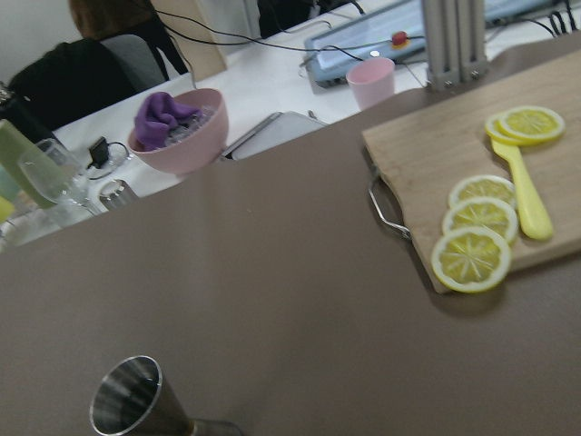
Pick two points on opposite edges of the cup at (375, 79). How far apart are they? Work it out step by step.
Physical size ≈ 7.2 cm
Opposite edges: (352, 91), (394, 70)
Size in pixels = √((394 - 352)² + (91 - 70)²) = 47 px
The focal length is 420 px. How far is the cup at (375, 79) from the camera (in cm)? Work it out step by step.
Depth = focal length × physical size / size in pixels = 420 × 7.2 / 47 = 64.3 cm
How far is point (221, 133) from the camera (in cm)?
75.7
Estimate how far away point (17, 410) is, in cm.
42.3
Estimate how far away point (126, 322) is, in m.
0.452
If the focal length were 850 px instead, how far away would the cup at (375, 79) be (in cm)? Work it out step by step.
Depth = focal length × physical size / size in pixels = 850 × 7.2 / 47 = 130.2 cm
